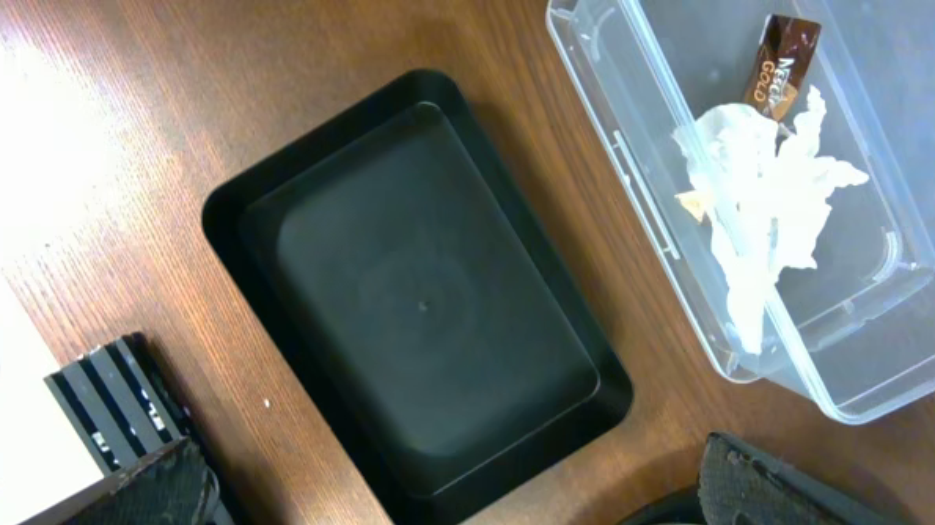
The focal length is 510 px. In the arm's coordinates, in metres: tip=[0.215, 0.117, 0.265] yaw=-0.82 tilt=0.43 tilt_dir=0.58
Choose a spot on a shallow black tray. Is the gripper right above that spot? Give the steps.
Shallow black tray: pixel (377, 238)
Going straight down, the gripper lands at: (426, 318)
Offset right in the image: about -0.035 m
Offset up in the image: about 0.057 m
Image right, in the arm's axes = (cos(yaw), sin(yaw)) = (cos(-0.82), sin(-0.82)) = (0.682, -0.731)
Image up, in the arm's axes = (-sin(yaw), cos(yaw)) = (0.731, 0.682)
Move = offset right * image right + offset up * image up = -0.035 * (0.682, -0.731) + 0.057 * (0.731, 0.682) = (0.018, 0.064) m
Goal = tip + move = (0.215, 0.117) + (0.018, 0.064) = (0.233, 0.181) m
Distance to move = sqrt(0.018^2 + 0.064^2) = 0.066 m
Lined up (within 0.02 m)? 0.066 >= 0.02, so no
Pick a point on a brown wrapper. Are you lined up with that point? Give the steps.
Brown wrapper: pixel (789, 40)
Going straight down, the gripper lands at: (426, 318)
Offset right in the image: about 0.252 m
Offset up in the image: about 0.198 m
Image right, in the arm's axes = (cos(yaw), sin(yaw)) = (cos(-0.82), sin(-0.82)) = (0.682, -0.731)
Image up, in the arm's axes = (-sin(yaw), cos(yaw)) = (0.731, 0.682)
Move = offset right * image right + offset up * image up = 0.252 * (0.682, -0.731) + 0.198 * (0.731, 0.682) = (0.317, -0.049) m
Goal = tip + move = (0.215, 0.117) + (0.317, -0.049) = (0.532, 0.068) m
Distance to move = sqrt(0.317^2 + (-0.049)^2) = 0.321 m
Lined up (within 0.02 m)? 0.321 >= 0.02, so no
